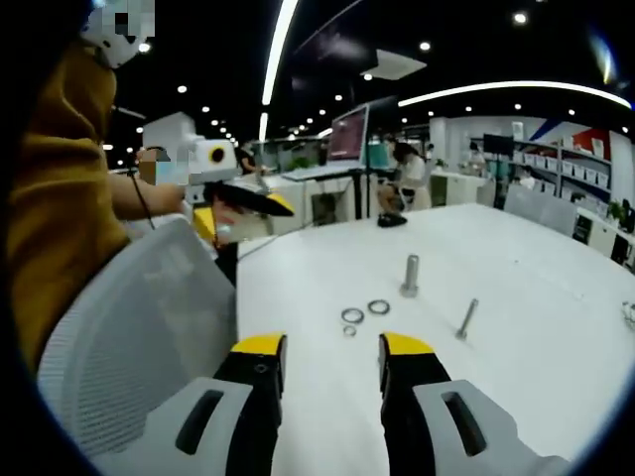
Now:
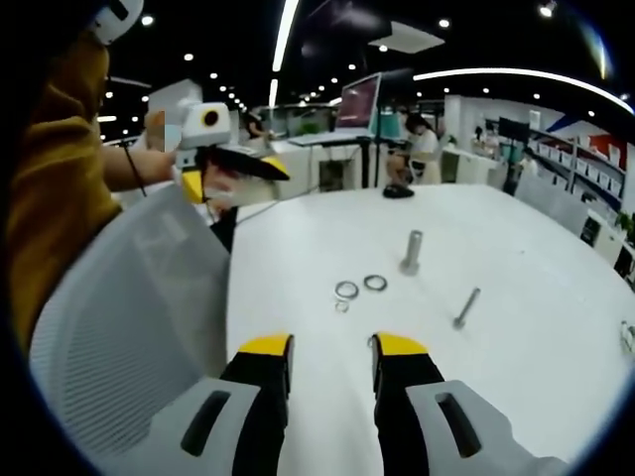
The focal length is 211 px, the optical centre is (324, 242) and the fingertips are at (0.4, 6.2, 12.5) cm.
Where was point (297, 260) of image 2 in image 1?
[301, 291]
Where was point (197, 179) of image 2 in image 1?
[209, 216]
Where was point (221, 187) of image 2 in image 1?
[227, 223]
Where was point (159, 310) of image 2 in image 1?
[171, 342]
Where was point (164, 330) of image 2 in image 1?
[176, 362]
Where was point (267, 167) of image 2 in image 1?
[271, 203]
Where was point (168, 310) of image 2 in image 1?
[176, 343]
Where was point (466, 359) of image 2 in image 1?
[472, 365]
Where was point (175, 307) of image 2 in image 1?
[183, 340]
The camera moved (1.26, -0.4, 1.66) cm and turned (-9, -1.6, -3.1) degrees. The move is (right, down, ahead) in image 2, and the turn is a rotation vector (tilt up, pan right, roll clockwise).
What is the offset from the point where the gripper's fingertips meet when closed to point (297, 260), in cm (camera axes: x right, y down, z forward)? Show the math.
In image 1: (301, 291)
Lens distortion: small
Without the rotation = (301, 291) rotated by (9, 1.6, 3.1) degrees = (306, 256)
Shift in x = 306 - 297 = 9 px, too small to triangulate
Depth by eye ≈ 34.7 cm
Right of the camera = (x - centre x) × depth / focal length = (297 - 324) × 34.7 / 211 = -4.4 cm
Down from the camera = (y - centre y) × depth / focal length = (260 - 242) × 34.7 / 211 = 3.0 cm
From the fingertips = (right, down, depth) - fingertips = (-4.4, 3.0, 34.7) - (0.4, 6.2, 12.5) = (-4.8, -3.2, 22.2) cm
Between the fingers? no
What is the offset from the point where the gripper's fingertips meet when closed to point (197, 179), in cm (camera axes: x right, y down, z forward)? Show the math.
In image 1: (209, 216)
Lens distortion: too large to triangulate
Depth by eye ≈ 20.6 cm
Right of the camera ≈ -14.7 cm
Down from the camera ≈ -7.3 cm
From the fingertips = (right, down, depth) - fingertips = (-14.7, -7.3, 20.6) - (0.4, 6.2, 12.5) = (-15.1, -13.5, 8.1) cm
Between the fingers? no
